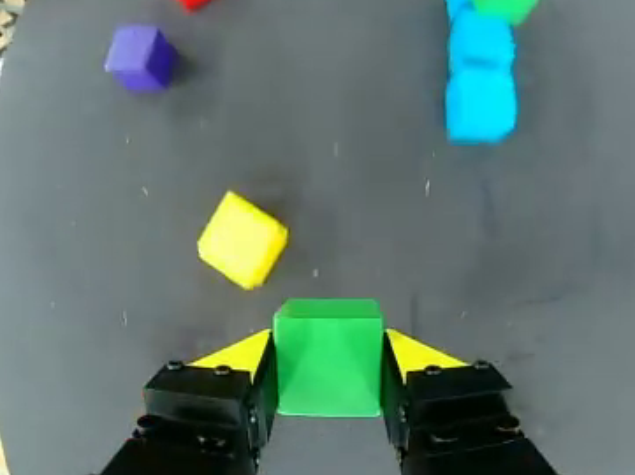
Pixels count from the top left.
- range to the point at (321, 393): 9.6 cm
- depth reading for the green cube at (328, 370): 9.5 cm
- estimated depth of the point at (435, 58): 19.6 cm
